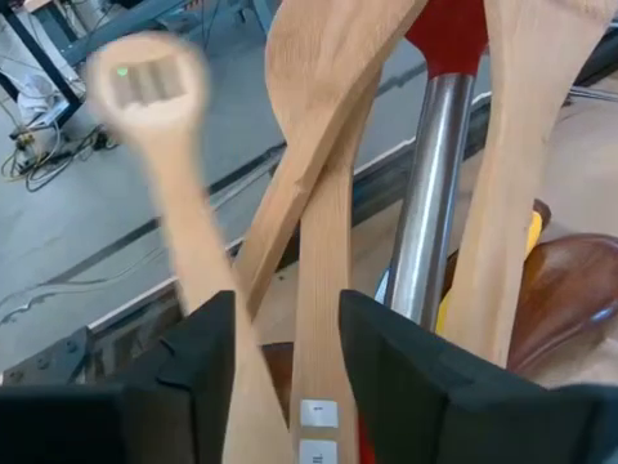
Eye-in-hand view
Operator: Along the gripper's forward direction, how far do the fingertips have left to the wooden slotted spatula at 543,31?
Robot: About 36 millimeters along the axis.
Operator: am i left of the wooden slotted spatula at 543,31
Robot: Yes
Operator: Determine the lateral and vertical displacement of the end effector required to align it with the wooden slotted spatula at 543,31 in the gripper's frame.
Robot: Go 74 millimeters right and 70 millimeters up.
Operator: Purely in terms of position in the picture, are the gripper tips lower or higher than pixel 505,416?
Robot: The gripper tips are higher in the picture.
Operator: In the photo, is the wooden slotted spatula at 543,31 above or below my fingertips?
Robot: In the photo, the wooden slotted spatula at 543,31 is above the fingertips.
